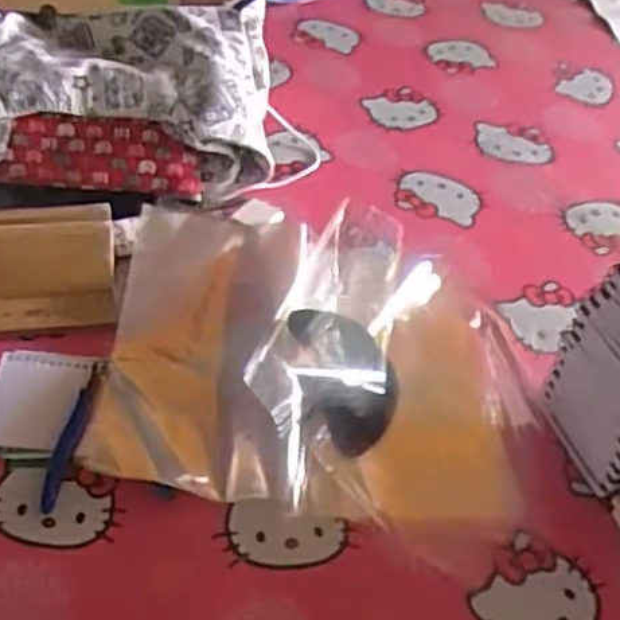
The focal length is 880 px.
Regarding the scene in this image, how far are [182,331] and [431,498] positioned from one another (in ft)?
0.729

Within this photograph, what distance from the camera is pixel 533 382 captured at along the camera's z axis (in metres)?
0.707

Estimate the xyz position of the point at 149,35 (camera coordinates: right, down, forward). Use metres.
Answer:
(-0.150, -0.258, 0.811)

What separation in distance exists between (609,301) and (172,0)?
52.4 centimetres

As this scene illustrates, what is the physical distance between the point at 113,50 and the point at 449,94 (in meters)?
0.390

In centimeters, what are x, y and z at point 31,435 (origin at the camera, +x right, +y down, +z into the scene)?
(-19.4, 8.7, 60.8)

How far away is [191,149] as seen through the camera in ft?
2.528

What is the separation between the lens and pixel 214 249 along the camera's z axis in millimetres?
734

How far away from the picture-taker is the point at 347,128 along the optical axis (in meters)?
0.936

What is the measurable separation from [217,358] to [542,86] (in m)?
0.581

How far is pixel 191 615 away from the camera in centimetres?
53.8

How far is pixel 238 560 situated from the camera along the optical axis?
0.568 metres

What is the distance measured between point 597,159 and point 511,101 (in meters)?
0.127

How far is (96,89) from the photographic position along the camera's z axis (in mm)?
760

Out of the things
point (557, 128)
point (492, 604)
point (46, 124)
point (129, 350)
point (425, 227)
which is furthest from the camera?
point (557, 128)

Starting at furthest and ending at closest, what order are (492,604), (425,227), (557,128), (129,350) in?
(557,128), (425,227), (129,350), (492,604)

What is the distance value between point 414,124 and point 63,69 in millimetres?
382

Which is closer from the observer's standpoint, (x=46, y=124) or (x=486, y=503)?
(x=486, y=503)

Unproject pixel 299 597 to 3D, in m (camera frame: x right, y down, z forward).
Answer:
(-0.007, 0.178, 0.555)

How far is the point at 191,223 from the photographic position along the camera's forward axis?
0.744m

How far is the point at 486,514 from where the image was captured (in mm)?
614

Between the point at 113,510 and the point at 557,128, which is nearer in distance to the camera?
the point at 113,510
